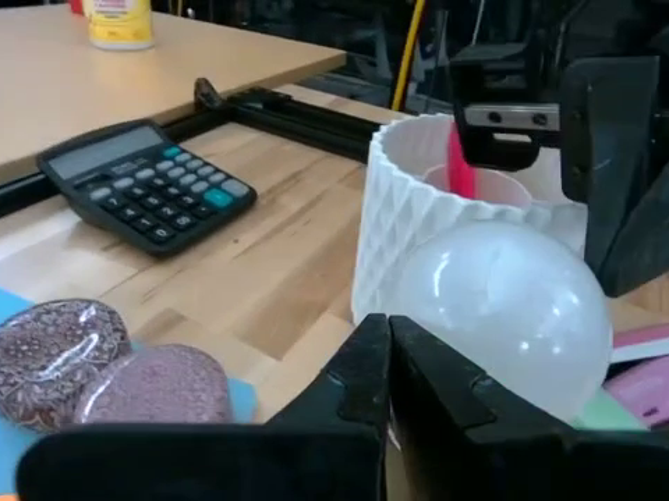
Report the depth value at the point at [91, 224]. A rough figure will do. It's 36 centimetres away.
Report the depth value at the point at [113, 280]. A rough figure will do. It's 31 centimetres away.
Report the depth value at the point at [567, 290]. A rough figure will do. It's 11 centimetres away.
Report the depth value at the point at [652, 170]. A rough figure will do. It's 14 centimetres away.
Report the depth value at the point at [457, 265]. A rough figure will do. It's 12 centimetres away.
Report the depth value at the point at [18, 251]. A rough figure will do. It's 33 centimetres away.
